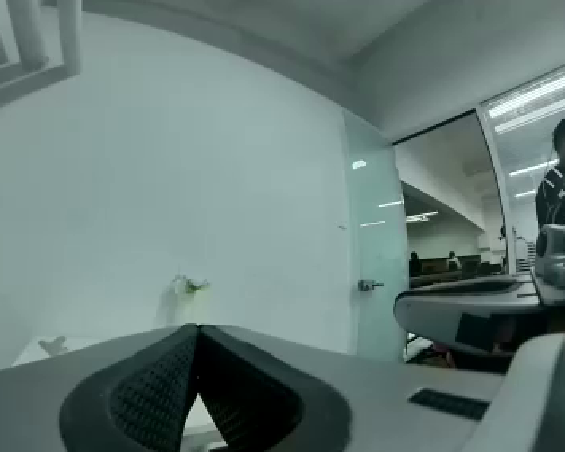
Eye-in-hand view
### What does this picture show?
A wide-angle view past a gripper's dark fingers shows a pale wall with flowers in front of it, an open glass door leading to an office area, and part of a person at the right edge.

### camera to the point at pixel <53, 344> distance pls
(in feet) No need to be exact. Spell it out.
Two feet

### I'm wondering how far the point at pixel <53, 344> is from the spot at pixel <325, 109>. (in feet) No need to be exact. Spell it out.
Eight feet

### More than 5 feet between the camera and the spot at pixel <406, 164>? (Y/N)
Y

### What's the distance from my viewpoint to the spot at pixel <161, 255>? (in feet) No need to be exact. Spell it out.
Three feet

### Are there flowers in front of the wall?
Yes, a small bunch.

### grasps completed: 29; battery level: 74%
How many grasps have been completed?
29 grasps have been completed.

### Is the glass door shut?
No, it's open.

